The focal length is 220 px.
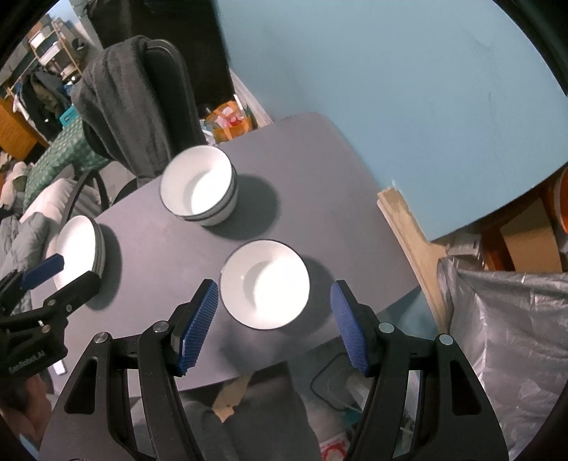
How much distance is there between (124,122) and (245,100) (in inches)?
25.50

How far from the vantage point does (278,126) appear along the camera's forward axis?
390 mm

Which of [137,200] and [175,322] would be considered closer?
[175,322]

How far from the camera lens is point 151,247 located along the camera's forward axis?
333 millimetres

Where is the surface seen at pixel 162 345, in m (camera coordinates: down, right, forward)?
(0.043, -0.042, 0.066)

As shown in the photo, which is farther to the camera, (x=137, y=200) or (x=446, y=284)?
(x=137, y=200)

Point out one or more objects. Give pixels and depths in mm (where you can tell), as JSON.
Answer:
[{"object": "silver bag", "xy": [504, 340]}, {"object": "single white bowl", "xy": [265, 284], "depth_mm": 303}]

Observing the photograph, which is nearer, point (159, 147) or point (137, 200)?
point (137, 200)

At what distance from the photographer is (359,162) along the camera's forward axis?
36.1 centimetres

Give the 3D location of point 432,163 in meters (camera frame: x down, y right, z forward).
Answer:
(-0.082, 0.193, 0.207)

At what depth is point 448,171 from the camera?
187 mm

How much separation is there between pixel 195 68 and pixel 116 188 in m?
0.904

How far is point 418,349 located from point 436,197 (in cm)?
24.2

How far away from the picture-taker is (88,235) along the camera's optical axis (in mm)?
321

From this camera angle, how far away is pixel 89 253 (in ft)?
1.065

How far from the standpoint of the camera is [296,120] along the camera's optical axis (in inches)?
15.50

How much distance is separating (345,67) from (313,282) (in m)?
0.325

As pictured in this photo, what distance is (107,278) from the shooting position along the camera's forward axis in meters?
0.320
